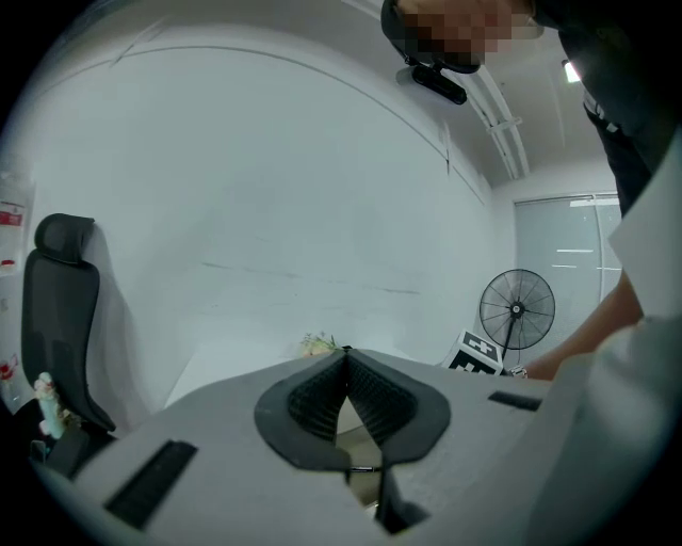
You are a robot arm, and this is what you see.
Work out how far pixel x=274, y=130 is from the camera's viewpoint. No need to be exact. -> That's 49 centimetres.
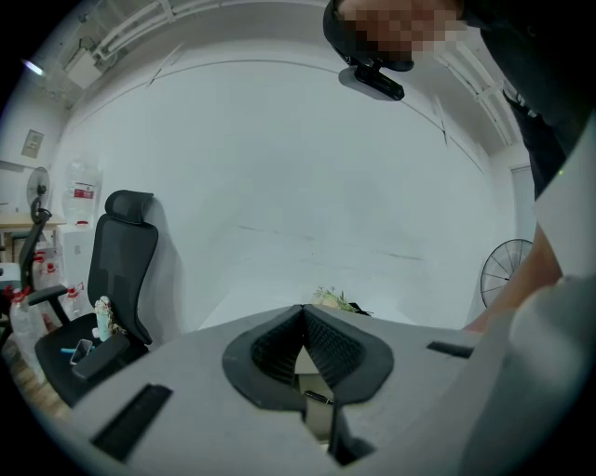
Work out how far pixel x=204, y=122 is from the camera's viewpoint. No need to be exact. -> That's 53 centimetres.
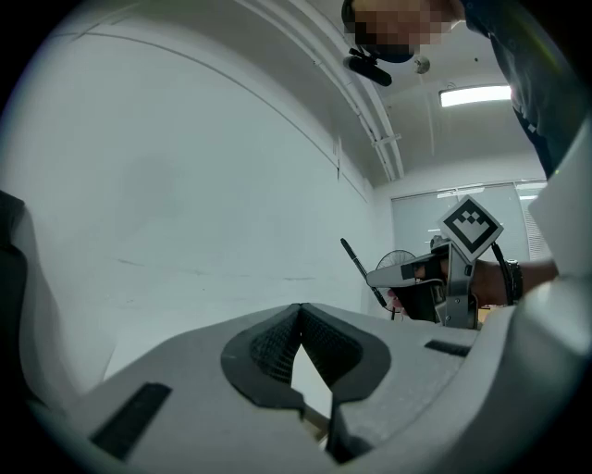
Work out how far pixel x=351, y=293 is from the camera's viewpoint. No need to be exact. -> That's 141 centimetres.
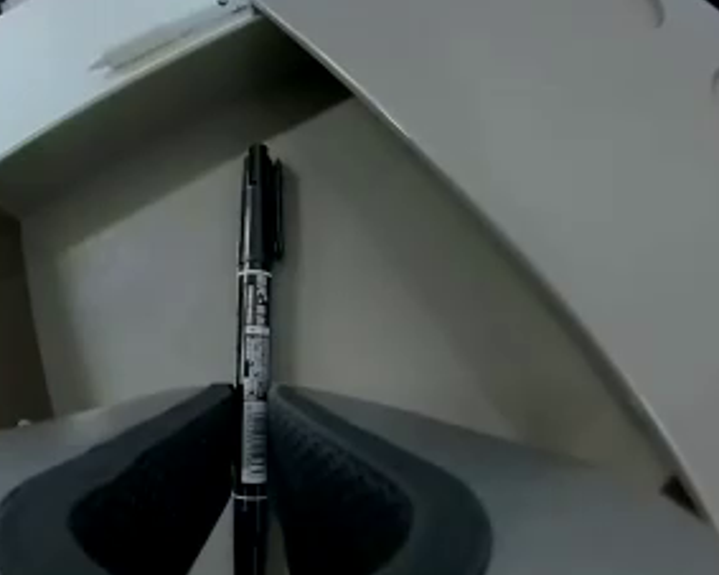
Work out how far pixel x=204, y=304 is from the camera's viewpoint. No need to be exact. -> That's 13 centimetres.
